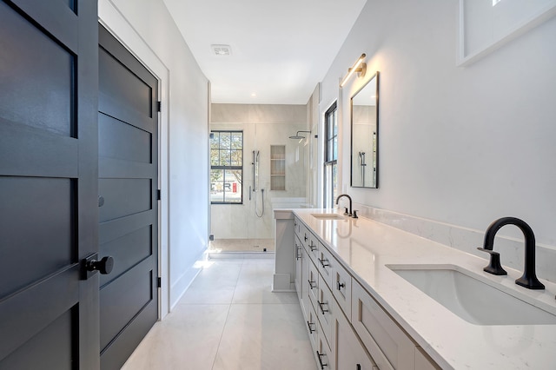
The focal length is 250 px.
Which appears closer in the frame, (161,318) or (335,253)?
(335,253)

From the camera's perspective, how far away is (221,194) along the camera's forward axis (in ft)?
16.2

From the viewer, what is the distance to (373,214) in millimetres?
1985

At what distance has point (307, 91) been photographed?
169 inches

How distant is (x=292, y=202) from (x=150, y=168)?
326cm

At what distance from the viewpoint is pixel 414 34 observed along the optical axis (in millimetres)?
1474

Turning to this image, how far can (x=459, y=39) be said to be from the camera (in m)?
1.10

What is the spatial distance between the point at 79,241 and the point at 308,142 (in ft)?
14.0

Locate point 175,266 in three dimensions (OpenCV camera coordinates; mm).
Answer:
(-1014, 800, 2447)

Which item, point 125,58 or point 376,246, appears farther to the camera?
point 125,58

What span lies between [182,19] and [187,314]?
2758 millimetres

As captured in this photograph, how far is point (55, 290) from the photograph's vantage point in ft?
2.13

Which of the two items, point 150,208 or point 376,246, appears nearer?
point 376,246

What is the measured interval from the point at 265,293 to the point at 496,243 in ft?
7.26

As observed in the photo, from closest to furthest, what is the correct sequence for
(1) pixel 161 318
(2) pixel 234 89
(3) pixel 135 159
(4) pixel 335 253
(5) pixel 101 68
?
(4) pixel 335 253, (5) pixel 101 68, (3) pixel 135 159, (1) pixel 161 318, (2) pixel 234 89

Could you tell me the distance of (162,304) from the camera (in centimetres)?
219

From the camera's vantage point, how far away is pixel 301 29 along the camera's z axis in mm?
2520

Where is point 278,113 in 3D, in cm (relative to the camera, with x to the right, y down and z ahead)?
(1, -143, 496)

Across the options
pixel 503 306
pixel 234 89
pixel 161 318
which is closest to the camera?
pixel 503 306

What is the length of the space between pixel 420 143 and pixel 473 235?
588 millimetres

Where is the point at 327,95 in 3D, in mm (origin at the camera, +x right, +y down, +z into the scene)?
(689, -1229, 3428)

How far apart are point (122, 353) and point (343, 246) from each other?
1.59m

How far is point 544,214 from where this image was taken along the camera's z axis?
79 cm
